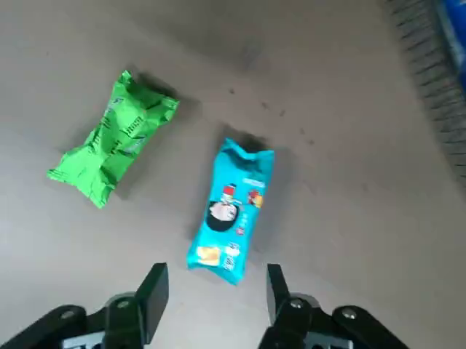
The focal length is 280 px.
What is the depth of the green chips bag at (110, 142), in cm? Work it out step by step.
Physical size ≈ 11.3 cm
Endpoints: (77, 187), (151, 89)
Size in the image = √((151 − 77)² + (187 − 89)²) = 123 px
Distance from the camera = focal length × physical size ÷ size in the image = 280 × 11.3 ÷ 123 = 25.7 cm
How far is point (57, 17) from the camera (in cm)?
26.7
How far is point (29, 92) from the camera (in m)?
0.269
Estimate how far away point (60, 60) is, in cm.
26.9
